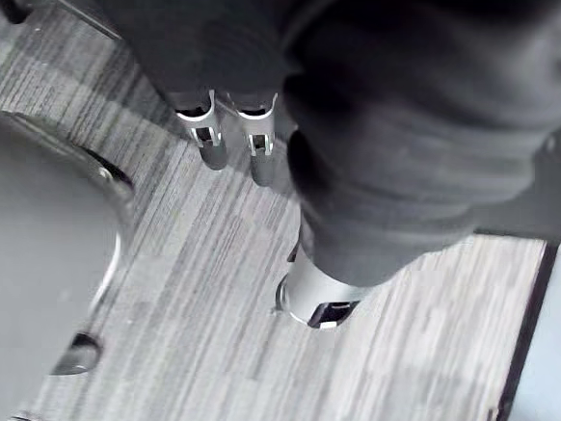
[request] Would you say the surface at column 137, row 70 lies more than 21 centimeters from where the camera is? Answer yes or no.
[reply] yes
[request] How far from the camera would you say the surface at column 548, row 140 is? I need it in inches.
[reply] 7.7 inches
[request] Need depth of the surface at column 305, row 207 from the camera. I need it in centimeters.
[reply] 7.6 centimeters
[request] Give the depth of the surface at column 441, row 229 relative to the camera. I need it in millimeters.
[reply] 68 millimeters
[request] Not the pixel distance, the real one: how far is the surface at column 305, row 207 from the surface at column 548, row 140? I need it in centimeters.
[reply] 22.4 centimeters
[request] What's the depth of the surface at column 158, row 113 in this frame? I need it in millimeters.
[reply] 548 millimeters
